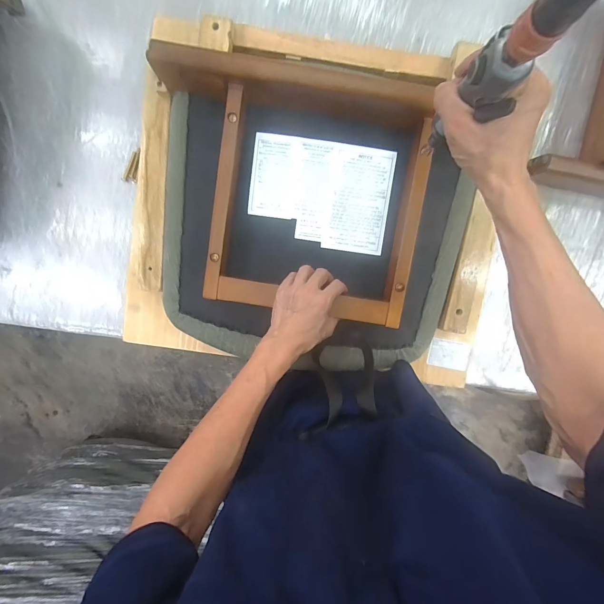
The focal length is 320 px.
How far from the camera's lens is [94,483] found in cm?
97.2

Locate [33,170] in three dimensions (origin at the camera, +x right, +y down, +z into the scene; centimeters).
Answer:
(-44.7, -22.0, 53.6)

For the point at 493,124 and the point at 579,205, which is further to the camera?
the point at 579,205

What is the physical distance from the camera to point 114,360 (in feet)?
4.321

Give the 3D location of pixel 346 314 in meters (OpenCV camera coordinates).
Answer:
(0.065, 0.018, 0.471)

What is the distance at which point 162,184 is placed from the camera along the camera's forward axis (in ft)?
1.637

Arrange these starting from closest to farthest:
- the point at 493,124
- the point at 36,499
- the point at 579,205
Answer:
the point at 493,124 → the point at 579,205 → the point at 36,499

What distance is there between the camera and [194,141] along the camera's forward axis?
1.605 ft

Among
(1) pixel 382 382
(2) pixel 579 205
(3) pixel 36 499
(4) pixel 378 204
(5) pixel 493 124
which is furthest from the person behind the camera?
(3) pixel 36 499

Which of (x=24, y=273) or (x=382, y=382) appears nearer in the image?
(x=382, y=382)

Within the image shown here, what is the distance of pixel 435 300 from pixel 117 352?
125.4 cm

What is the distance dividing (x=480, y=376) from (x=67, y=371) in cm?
151.6

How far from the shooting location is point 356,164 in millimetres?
483

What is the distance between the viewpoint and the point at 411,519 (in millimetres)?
225

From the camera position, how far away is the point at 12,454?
133.1 cm

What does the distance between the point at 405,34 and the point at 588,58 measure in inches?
11.95

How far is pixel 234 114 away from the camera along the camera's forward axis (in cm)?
43.2

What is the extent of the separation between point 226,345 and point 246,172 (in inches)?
10.50

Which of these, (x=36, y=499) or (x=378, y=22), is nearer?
(x=378, y=22)

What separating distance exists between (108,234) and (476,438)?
5.139 ft

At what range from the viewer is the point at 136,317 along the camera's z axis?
1.832 ft

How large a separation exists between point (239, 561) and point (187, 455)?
0.143m

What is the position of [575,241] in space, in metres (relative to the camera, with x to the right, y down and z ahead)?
(0.482, -0.106, 0.568)
